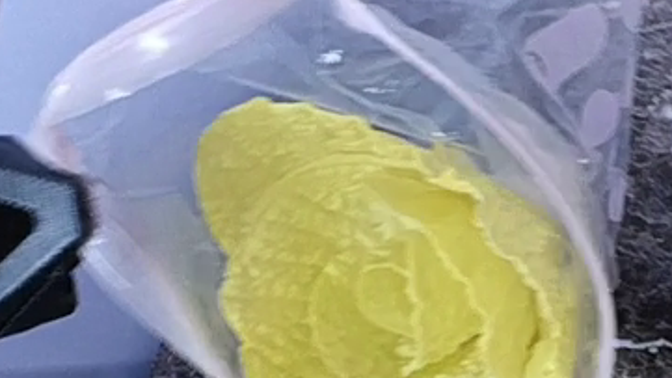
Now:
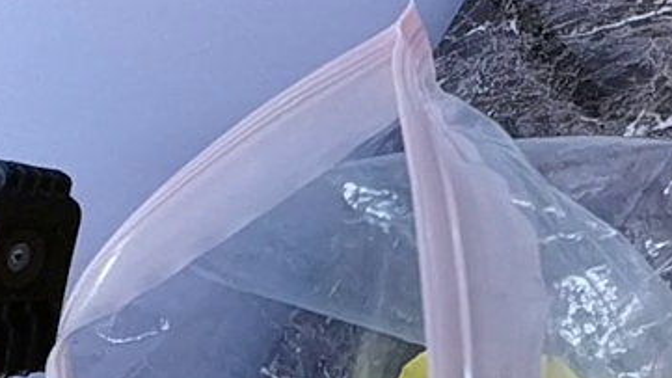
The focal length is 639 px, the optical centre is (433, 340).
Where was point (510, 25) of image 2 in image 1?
out of view
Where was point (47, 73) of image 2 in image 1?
[3, 1]
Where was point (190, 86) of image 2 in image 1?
[128, 4]
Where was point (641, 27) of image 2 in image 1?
out of view
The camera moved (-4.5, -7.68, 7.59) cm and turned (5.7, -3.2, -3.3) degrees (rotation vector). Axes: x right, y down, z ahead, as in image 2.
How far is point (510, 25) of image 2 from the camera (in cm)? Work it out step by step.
Match in image 1: out of view, so can't triangulate
Depth by eye ≈ 55.6 cm
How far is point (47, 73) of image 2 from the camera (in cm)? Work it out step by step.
Match in image 1: (3, 1)
Lens distortion: too large to triangulate
Depth by eye ≈ 43.9 cm
